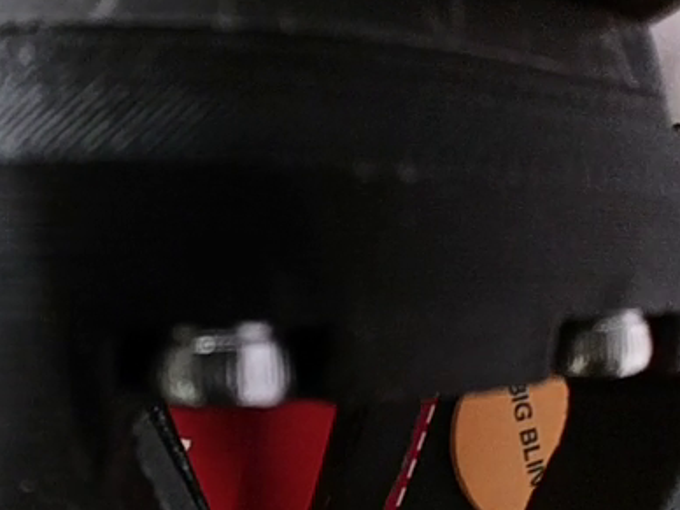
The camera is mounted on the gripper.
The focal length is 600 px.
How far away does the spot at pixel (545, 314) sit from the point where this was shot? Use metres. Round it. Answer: around 0.03 metres
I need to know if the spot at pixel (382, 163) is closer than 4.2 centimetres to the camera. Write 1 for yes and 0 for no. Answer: 1
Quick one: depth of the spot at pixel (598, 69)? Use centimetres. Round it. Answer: around 3 centimetres
